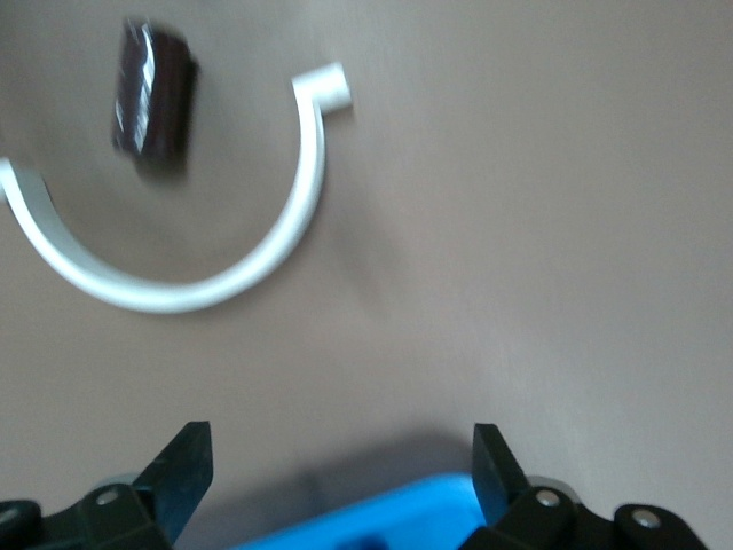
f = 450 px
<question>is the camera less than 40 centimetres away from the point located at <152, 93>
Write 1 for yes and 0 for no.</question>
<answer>1</answer>
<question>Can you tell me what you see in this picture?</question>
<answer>A blurry view of a plain brownish-grey surface with a curved piece and a short cylinder-like object on it, while black gripper fingers and part of a bright object show at the bottom.</answer>
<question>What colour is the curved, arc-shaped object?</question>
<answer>White or pale silver</answer>
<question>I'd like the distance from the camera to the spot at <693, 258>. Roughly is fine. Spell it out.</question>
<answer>twenty-four centimetres</answer>
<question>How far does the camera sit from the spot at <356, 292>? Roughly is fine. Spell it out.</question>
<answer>twenty-four centimetres</answer>
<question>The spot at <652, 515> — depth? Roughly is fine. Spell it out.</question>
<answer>ten centimetres</answer>
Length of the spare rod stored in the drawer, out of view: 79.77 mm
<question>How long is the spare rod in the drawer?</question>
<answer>79.77 mm</answer>
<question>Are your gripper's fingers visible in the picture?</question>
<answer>Yes, they are.</answer>
